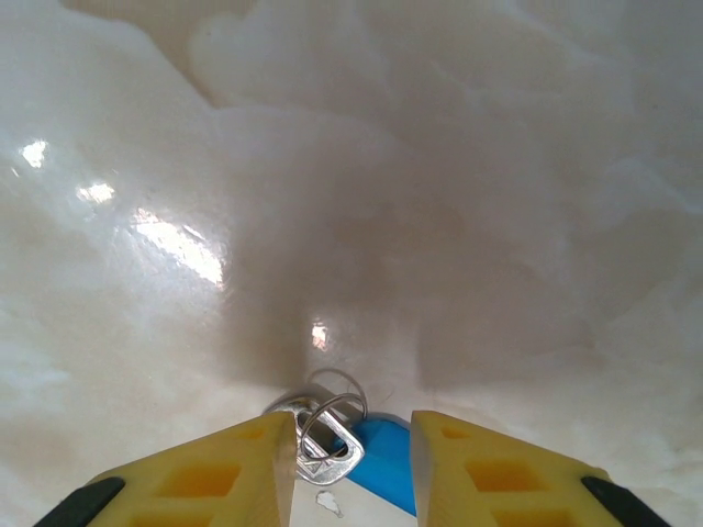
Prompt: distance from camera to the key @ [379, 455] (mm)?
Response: 105

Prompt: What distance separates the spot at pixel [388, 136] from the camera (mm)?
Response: 79

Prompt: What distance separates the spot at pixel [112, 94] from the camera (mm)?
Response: 75

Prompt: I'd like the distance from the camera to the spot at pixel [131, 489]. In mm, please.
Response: 62

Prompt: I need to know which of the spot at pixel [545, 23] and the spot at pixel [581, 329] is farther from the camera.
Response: spot at pixel [581, 329]

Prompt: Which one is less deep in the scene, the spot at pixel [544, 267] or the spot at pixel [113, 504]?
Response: spot at pixel [113, 504]

